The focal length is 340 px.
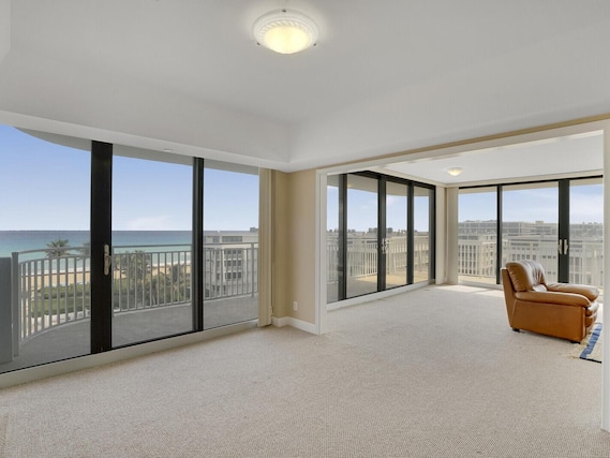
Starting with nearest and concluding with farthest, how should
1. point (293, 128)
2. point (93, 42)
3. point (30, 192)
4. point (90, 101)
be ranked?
point (93, 42) → point (90, 101) → point (30, 192) → point (293, 128)

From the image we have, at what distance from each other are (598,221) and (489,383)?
17.2 ft

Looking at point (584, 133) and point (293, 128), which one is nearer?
point (584, 133)

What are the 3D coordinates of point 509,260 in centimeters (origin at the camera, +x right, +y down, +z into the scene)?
(440, 67, 717)

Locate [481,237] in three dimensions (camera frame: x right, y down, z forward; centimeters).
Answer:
(399, 19, 752)

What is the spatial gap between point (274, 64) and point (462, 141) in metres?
1.70

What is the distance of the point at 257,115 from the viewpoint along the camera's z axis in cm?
368

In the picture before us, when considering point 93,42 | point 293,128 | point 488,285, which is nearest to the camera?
point 93,42

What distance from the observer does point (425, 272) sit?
25.0ft

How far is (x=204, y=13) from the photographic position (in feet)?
6.17

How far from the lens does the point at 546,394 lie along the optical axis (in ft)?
8.59

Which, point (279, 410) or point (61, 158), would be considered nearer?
point (279, 410)

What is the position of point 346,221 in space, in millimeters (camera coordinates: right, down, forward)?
(697, -126, 5582)

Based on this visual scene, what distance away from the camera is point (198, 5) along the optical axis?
71.5 inches

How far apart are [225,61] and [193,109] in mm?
918

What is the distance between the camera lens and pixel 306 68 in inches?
100

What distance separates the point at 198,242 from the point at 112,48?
2.12 m

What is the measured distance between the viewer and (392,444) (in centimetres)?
202

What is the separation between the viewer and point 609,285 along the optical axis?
2.15 meters

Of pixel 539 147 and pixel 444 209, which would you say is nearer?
pixel 539 147

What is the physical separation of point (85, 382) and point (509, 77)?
4.06 m

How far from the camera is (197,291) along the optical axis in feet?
12.8

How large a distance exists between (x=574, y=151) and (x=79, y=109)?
5.74 meters
